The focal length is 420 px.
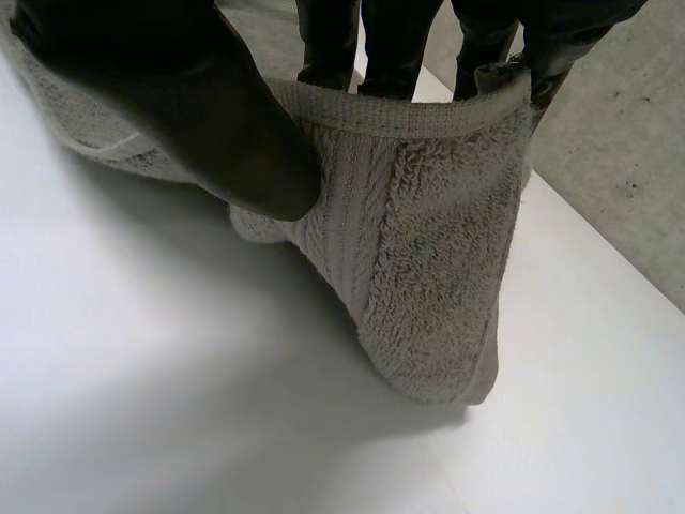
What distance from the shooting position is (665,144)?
0.566m

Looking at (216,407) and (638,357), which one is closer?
(216,407)

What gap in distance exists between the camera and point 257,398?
0.207 meters

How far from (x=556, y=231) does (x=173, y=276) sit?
486 mm

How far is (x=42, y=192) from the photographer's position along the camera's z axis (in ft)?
0.743

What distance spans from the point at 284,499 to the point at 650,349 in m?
0.440

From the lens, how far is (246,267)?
24.7 centimetres

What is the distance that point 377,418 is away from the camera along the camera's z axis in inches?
9.15

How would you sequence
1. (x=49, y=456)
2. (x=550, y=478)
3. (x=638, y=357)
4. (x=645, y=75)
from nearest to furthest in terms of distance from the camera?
1. (x=49, y=456)
2. (x=550, y=478)
3. (x=638, y=357)
4. (x=645, y=75)

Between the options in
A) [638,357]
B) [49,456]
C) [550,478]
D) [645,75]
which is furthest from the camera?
[645,75]

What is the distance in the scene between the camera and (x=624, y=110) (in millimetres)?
597

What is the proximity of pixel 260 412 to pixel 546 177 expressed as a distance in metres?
0.646

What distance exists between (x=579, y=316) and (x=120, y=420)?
411 millimetres

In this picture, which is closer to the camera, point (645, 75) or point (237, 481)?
point (237, 481)

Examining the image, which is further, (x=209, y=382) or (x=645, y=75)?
(x=645, y=75)

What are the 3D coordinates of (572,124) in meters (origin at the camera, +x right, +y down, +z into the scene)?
(0.363, -0.200, 0.650)

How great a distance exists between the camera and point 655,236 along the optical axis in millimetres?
584

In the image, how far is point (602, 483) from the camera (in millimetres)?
289

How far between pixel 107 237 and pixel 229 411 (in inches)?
4.49

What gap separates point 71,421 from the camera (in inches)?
6.68

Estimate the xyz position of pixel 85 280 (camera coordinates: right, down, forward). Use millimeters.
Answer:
(-126, 13, 207)

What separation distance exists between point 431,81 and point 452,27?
11.0 cm

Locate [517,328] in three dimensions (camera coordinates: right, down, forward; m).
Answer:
(0.151, 0.063, 0.354)
